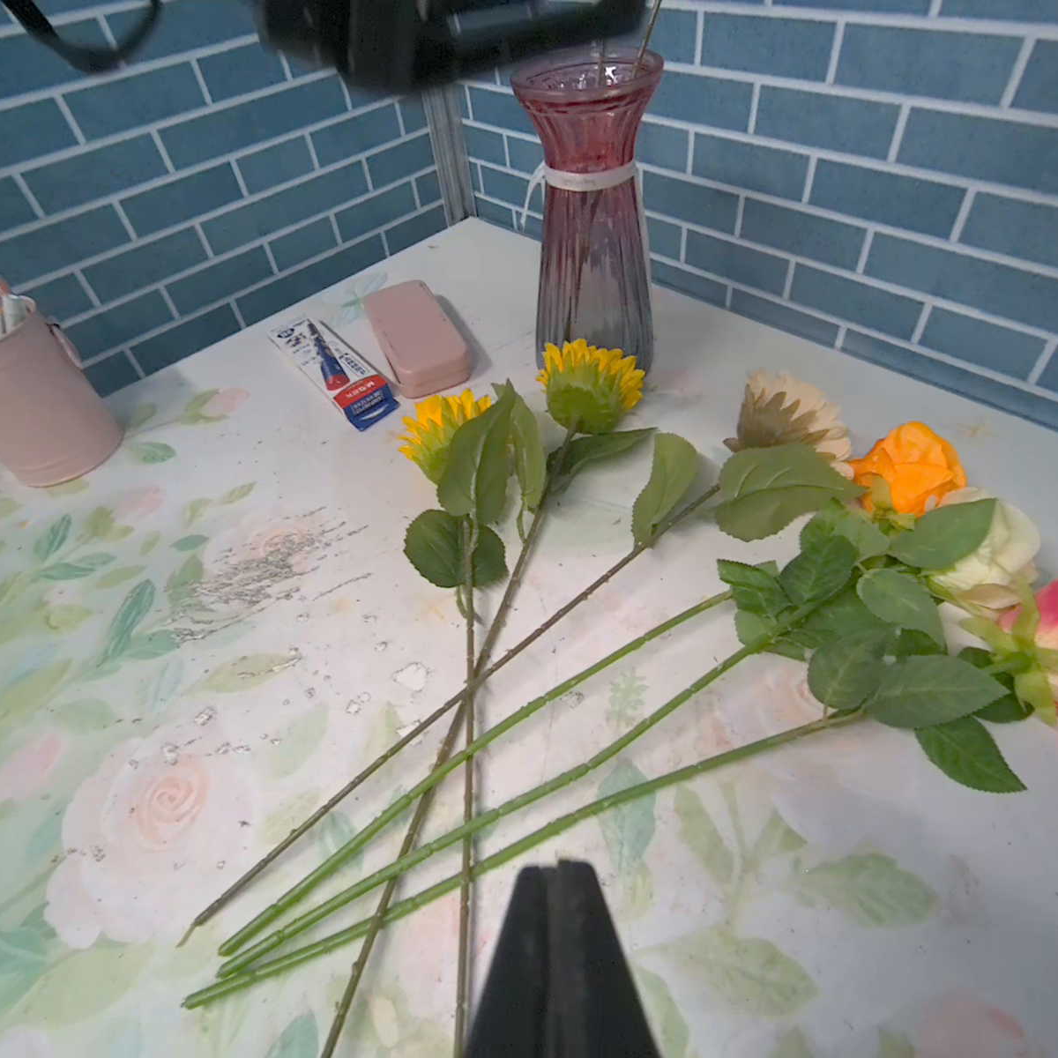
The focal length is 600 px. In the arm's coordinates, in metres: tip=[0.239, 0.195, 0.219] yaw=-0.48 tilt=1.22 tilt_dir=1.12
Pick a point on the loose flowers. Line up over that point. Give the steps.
Loose flowers: pixel (467, 724)
Going straight down, the gripper lands at: (587, 1051)
Error right in the image ~ -0.059 m
Error up in the image ~ 0.134 m
Image right, in the arm's axes = (cos(yaw), sin(yaw)) = (cos(-0.48), sin(-0.48)) = (0.887, -0.462)
Image up, in the arm's axes = (-sin(yaw), cos(yaw)) = (0.462, 0.887)
Move = error right * image right + error up * image up = -0.059 * (0.887, -0.462) + 0.134 * (0.462, 0.887) = (0.010, 0.146) m
Goal = tip + move = (0.239, 0.195) + (0.010, 0.146) = (0.249, 0.341) m
Distance to move = sqrt(0.010**2 + 0.146**2) = 0.146 m
Already lined up (within 0.02 m)? 0.146 >= 0.02, so no
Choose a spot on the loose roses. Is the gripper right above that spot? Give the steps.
Loose roses: pixel (909, 469)
Going straight down, the gripper lands at: (587, 1051)
Error right in the image ~ 0.217 m
Error up in the image ~ 0.265 m
Image right, in the arm's axes = (cos(yaw), sin(yaw)) = (cos(-0.48), sin(-0.48)) = (0.887, -0.462)
Image up, in the arm's axes = (-sin(yaw), cos(yaw)) = (0.462, 0.887)
Move = error right * image right + error up * image up = 0.217 * (0.887, -0.462) + 0.265 * (0.462, 0.887) = (0.315, 0.135) m
Goal = tip + move = (0.239, 0.195) + (0.315, 0.135) = (0.554, 0.330) m
Distance to move = sqrt(0.315**2 + 0.135**2) = 0.343 m
Lined up (within 0.02 m)? 0.343 >= 0.02, so no
